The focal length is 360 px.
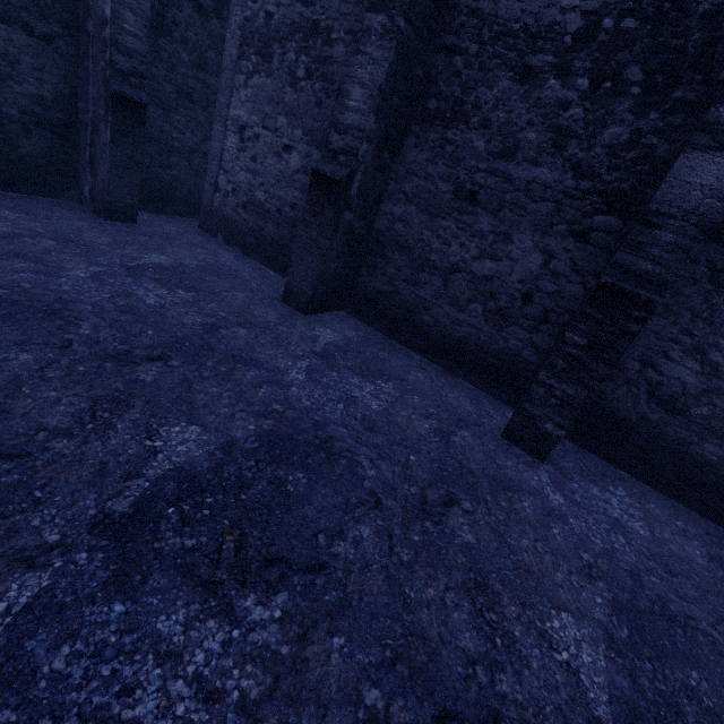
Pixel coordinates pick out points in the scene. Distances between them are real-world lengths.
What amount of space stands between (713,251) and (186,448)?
613cm

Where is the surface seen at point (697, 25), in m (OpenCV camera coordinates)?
(3.74, -3.75, 4.03)

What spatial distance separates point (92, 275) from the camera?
4980 mm

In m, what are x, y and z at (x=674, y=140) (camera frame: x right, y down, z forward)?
(3.72, -2.63, 4.31)

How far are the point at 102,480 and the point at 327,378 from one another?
2675 millimetres

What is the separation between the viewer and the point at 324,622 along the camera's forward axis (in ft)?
7.06

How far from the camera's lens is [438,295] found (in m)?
6.20

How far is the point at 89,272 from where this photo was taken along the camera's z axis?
16.5 feet

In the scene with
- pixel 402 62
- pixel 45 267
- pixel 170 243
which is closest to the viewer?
pixel 45 267

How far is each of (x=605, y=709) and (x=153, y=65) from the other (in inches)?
449

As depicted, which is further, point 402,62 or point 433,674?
point 402,62

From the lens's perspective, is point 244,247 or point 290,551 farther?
point 244,247

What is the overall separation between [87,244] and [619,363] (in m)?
8.27

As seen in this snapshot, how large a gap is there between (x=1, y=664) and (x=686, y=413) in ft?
21.9

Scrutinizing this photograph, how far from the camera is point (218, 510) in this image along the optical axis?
2.55 metres

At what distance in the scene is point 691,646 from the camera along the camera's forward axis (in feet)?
9.59

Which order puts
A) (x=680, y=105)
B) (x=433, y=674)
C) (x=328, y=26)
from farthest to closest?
(x=328, y=26) → (x=680, y=105) → (x=433, y=674)

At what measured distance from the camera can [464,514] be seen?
337 centimetres

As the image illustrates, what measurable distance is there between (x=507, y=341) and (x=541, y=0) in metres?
4.48

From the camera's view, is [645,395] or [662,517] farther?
[645,395]

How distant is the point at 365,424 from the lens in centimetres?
409

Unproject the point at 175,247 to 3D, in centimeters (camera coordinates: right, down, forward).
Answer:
(-372, -230, 724)

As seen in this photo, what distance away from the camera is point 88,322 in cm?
398
